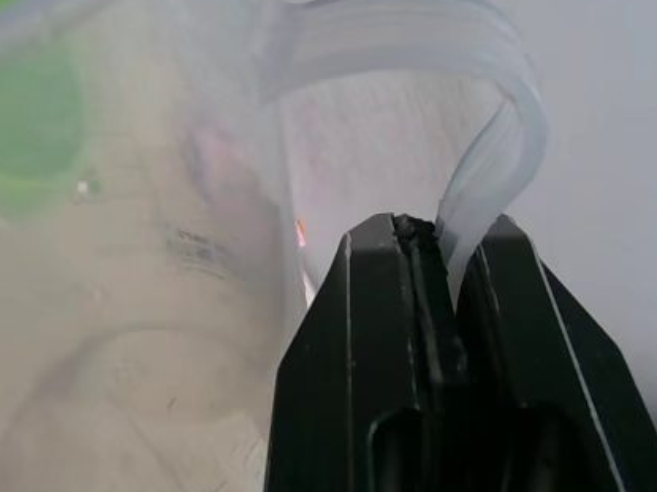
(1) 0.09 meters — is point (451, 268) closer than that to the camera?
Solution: yes
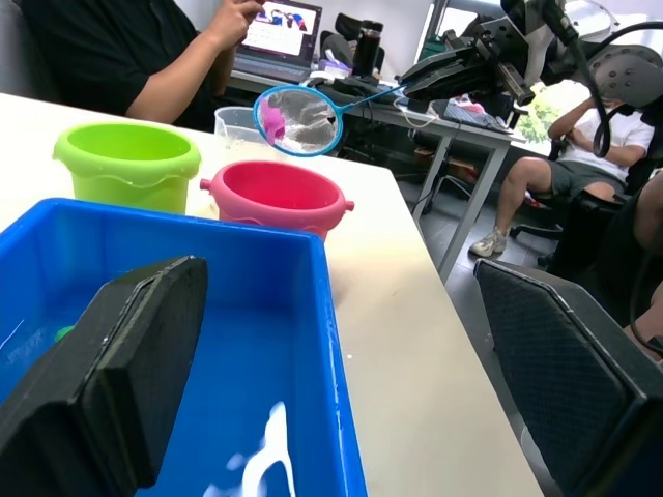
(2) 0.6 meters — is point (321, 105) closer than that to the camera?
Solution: yes
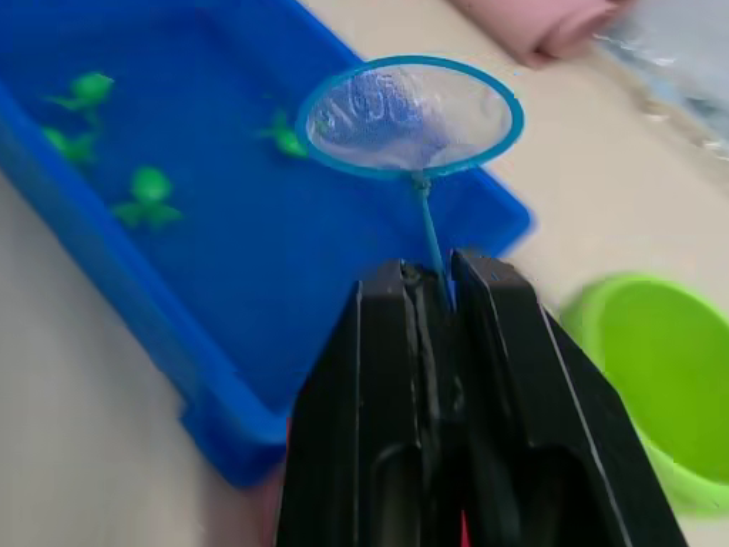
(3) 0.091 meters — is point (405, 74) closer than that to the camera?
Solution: no
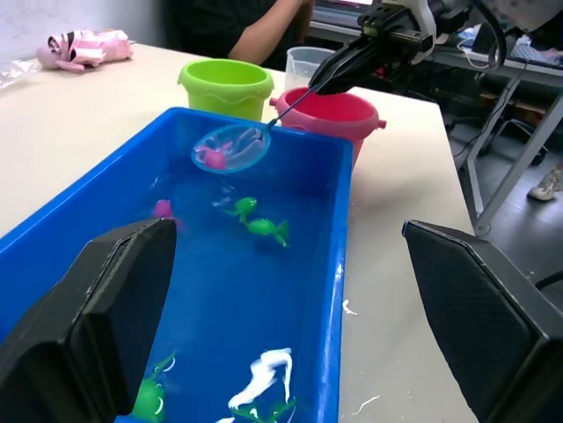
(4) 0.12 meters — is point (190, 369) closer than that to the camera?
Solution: no
